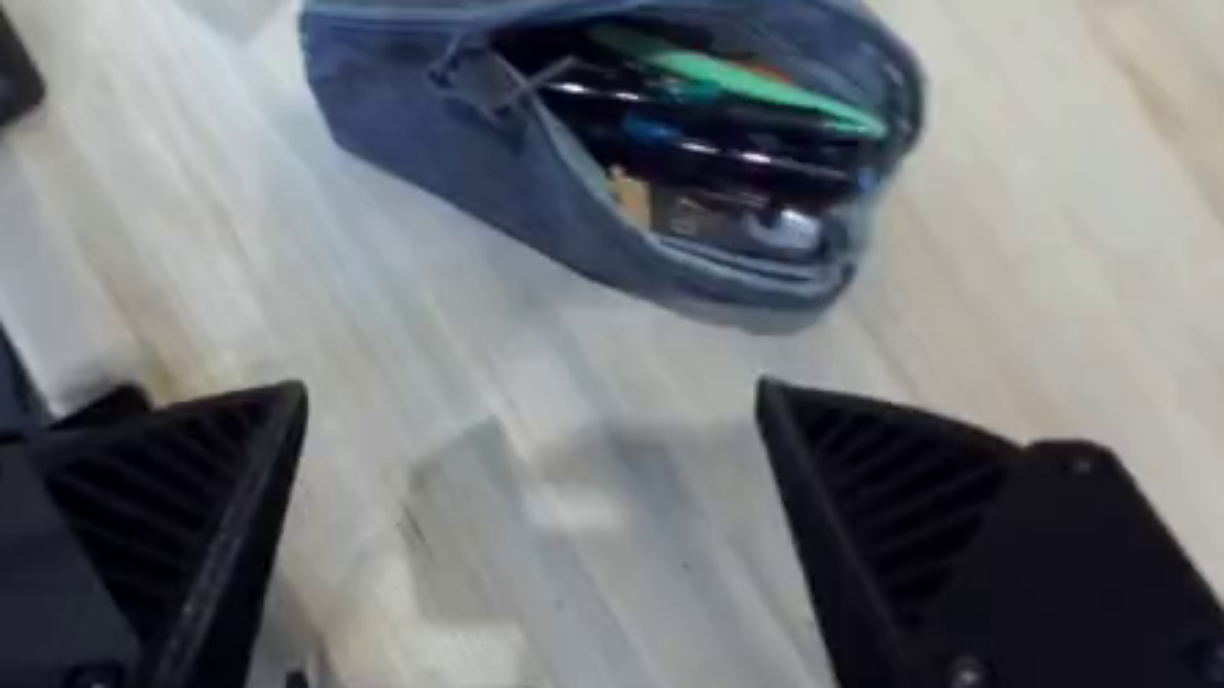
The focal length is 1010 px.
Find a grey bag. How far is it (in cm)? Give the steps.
Pixel: (435, 111)
Opposite edges: (305, 54), (886, 178)
Size in pixels = √((886 - 305)² + (178 - 54)²) = 594 px
Actual size ≈ 22.0 cm
Distance = focal length · actual size / size in pixels = 1010 · 22.0 / 594 = 37.4 cm
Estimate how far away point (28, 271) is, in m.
0.444
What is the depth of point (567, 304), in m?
0.418
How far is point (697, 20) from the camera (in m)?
0.353
